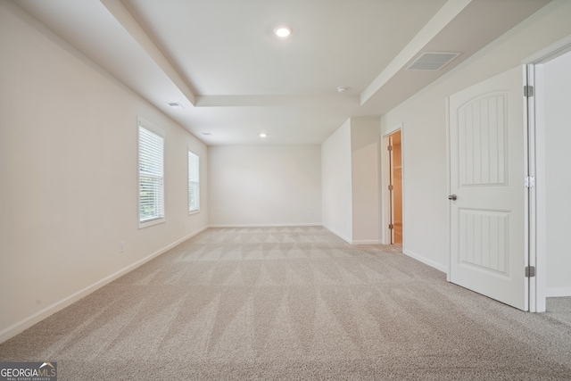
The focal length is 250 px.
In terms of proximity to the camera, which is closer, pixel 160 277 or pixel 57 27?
pixel 57 27

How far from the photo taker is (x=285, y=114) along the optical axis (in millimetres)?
4758

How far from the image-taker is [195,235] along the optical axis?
637cm

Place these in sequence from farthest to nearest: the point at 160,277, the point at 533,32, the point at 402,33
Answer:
1. the point at 160,277
2. the point at 402,33
3. the point at 533,32

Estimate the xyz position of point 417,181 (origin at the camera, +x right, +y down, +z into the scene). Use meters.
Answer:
(1.99, -0.13, 3.82)

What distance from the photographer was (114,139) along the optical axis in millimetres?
3137

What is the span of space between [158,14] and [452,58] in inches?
119

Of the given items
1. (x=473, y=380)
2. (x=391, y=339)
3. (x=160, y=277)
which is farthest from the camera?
(x=160, y=277)

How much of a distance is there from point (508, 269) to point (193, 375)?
2623mm

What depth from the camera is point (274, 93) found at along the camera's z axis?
13.9 feet

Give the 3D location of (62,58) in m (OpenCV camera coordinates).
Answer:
(-2.05, -1.22, 2.34)

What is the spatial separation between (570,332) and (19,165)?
4205 millimetres

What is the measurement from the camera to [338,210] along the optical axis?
6078 mm

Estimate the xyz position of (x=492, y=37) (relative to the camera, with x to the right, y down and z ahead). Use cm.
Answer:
(195, -144, 240)

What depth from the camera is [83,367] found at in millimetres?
1491

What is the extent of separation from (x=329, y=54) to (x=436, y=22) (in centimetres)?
112

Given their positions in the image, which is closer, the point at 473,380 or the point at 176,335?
the point at 473,380

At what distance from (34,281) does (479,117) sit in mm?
4170

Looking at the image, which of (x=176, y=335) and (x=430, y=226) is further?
(x=430, y=226)

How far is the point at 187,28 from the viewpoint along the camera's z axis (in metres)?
2.52

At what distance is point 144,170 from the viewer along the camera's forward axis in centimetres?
393

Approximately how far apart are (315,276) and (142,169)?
118 inches

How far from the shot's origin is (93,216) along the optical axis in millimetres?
2730
